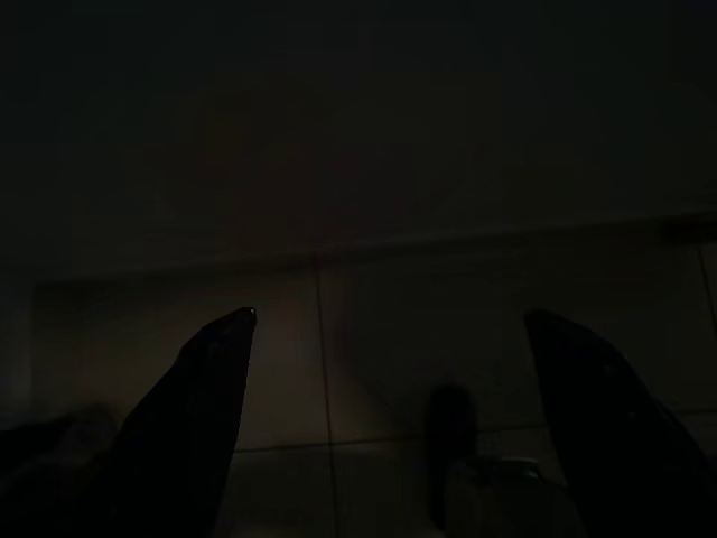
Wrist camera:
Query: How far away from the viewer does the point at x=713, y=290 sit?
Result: around 637 millimeters
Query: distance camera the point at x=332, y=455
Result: around 626 millimeters
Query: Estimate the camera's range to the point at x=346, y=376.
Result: around 639 millimeters
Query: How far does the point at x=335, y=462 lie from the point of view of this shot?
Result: around 625 millimeters
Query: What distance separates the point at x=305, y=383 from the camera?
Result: around 641 millimeters
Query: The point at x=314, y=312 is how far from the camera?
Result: around 652 millimeters
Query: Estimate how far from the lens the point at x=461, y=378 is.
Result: around 629 millimeters
